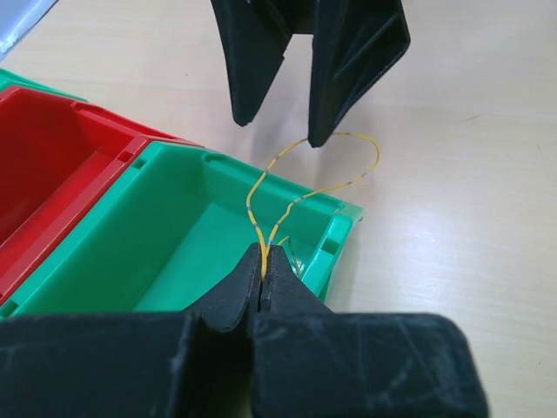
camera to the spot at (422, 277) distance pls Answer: 22.4 centimetres
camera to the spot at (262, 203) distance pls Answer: 22.5 centimetres
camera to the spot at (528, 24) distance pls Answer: 36.9 centimetres
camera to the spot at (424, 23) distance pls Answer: 37.8 centimetres
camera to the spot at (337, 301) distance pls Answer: 21.8 centimetres
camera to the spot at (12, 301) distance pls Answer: 14.4 centimetres
